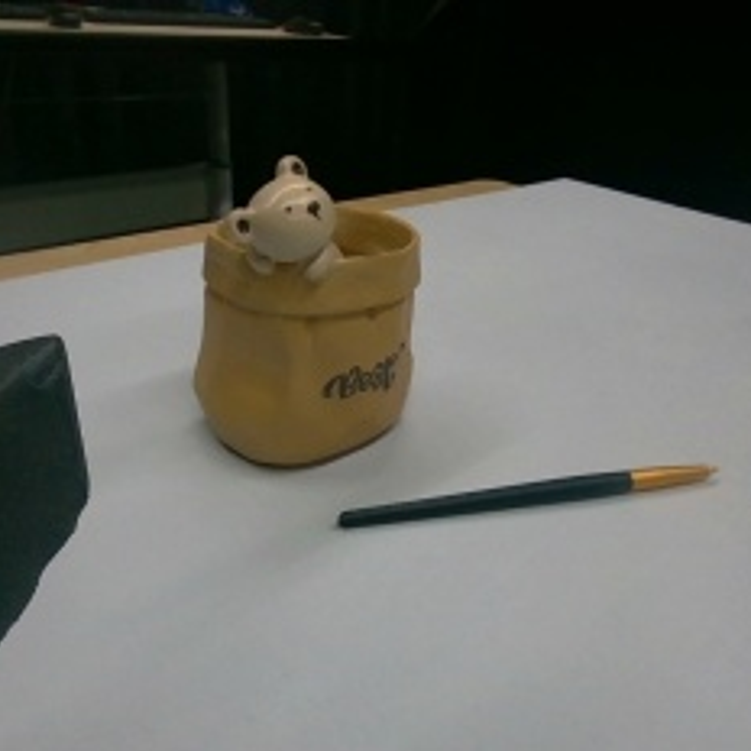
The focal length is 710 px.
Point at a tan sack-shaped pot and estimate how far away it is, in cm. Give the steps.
Position in the image: (309, 354)
Edge pixels: (296, 468), (318, 184)
Span in pixels = √((318 − 296)² + (468 − 184)²) = 285 px
True span ≈ 10.0 cm
Depth = focal length × true span / span in pixels = 710 × 10.0 / 285 = 24.9 cm
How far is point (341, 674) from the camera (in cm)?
17.9
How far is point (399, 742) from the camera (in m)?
0.16
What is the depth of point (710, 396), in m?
0.33
